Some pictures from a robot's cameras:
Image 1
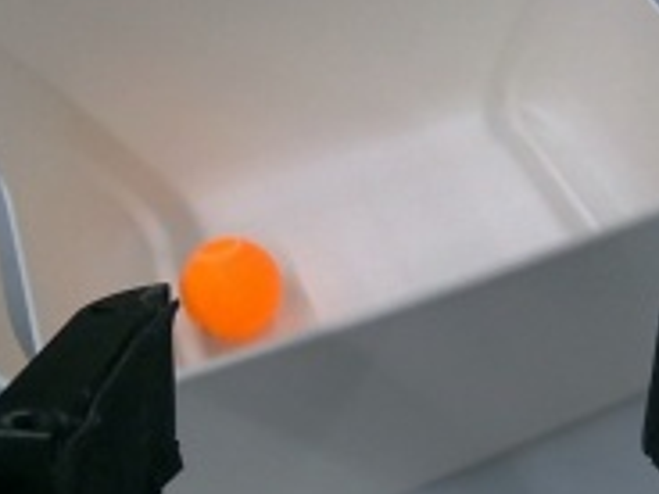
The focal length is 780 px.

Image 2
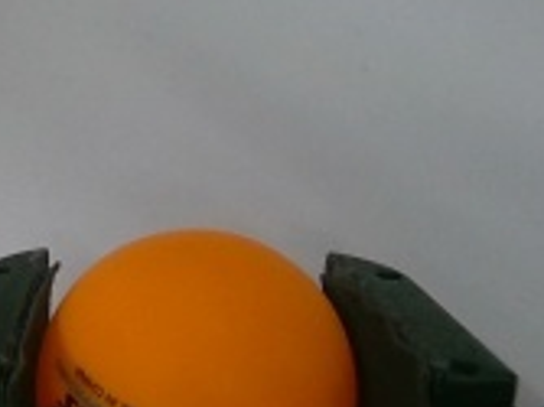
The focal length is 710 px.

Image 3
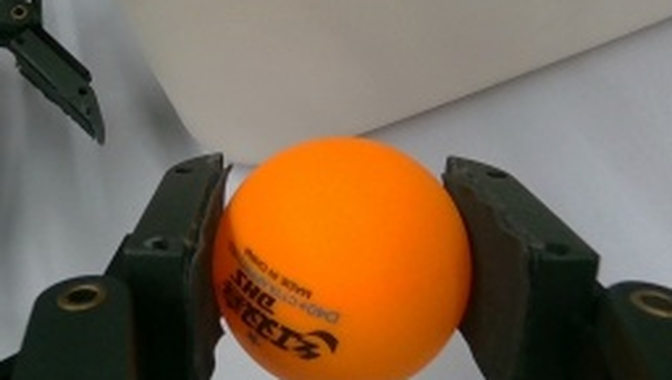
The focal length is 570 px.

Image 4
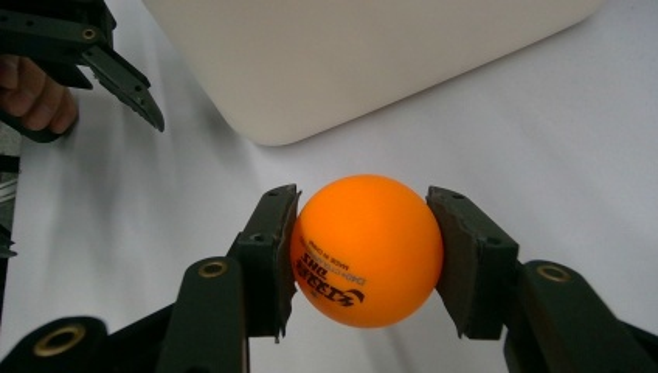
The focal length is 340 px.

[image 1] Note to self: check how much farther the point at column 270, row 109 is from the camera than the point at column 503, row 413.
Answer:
My estimate is 10.2 cm.
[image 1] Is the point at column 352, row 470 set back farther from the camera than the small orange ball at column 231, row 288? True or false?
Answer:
False
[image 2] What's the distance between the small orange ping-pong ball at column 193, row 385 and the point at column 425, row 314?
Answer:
Approximately 3.1 cm.
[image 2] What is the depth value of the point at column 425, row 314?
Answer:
Approximately 8.1 cm.
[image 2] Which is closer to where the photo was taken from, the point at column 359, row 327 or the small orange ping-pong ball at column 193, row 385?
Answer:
The small orange ping-pong ball at column 193, row 385 is closest.
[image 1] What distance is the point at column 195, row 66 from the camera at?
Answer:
I'd estimate 31.6 cm.
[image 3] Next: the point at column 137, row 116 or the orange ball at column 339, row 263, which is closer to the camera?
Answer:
The nearer one is the orange ball at column 339, row 263.
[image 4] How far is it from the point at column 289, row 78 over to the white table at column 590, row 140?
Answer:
~15.7 cm
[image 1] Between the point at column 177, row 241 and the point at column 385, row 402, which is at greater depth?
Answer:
The point at column 177, row 241, by depth.
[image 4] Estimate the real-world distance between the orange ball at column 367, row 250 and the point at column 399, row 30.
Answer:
Straight line: 12.1 cm.
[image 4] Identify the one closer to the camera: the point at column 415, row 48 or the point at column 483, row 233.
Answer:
Looks like the point at column 483, row 233.
